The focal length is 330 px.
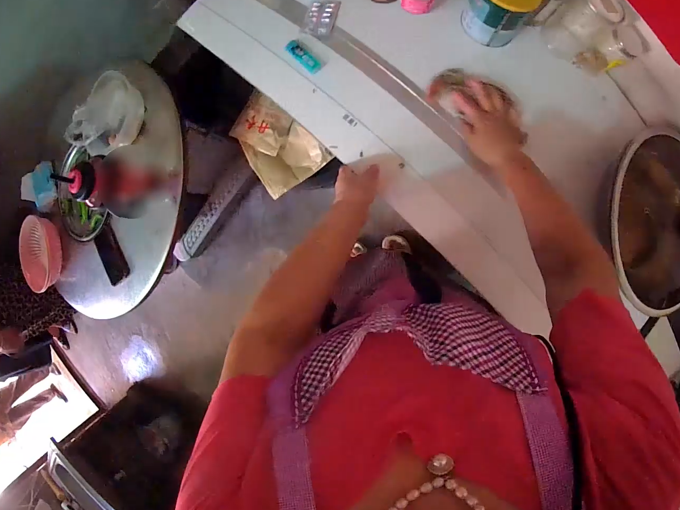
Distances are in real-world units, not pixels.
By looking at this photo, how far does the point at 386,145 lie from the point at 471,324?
1.153ft

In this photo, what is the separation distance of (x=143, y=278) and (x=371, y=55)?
72.0cm

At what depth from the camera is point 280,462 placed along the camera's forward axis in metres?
0.179

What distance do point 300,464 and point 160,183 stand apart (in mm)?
691

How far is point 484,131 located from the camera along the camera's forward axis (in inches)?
16.88

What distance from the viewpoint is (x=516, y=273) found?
1.556ft

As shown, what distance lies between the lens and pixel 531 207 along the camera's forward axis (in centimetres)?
36.5

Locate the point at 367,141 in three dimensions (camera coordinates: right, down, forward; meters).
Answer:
(0.043, -0.183, 0.499)

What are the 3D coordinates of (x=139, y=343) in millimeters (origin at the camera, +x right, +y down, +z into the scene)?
(-1014, 438, 1352)

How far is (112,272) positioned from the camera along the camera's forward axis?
27.51 inches

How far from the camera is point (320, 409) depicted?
20.5cm

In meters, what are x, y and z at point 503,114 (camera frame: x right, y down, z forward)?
(0.247, -0.216, 0.416)

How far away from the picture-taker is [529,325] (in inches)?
18.42

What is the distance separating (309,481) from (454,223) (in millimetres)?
432

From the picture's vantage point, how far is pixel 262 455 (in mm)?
187

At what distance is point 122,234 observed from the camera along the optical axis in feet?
2.236
